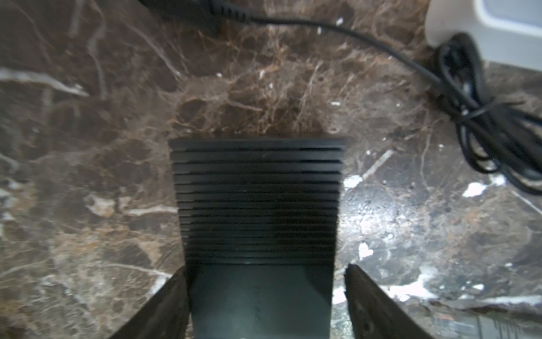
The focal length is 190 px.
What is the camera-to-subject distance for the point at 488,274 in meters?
0.11

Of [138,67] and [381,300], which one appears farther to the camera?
[138,67]

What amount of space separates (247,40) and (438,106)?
0.310 ft

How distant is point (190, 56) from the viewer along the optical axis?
0.292ft

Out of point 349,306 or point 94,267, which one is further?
point 94,267

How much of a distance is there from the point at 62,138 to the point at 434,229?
204 millimetres

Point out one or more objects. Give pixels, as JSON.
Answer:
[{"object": "switch", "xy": [257, 199]}]

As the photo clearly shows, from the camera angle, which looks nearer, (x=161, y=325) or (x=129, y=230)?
(x=161, y=325)

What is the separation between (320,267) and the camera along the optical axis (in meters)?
0.08

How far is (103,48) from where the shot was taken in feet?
0.29

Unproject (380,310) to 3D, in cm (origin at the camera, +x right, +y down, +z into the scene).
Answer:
(4.0, 4.6, 6.7)

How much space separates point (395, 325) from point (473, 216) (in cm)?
8.4

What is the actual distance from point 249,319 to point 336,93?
4.23 inches

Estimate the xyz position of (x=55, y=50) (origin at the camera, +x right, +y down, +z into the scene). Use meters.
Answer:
(-0.101, -0.053, 0.090)

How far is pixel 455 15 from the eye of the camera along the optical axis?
71mm

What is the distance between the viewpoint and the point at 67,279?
4.61 inches

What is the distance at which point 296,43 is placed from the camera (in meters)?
0.09

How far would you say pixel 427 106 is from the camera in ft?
0.30
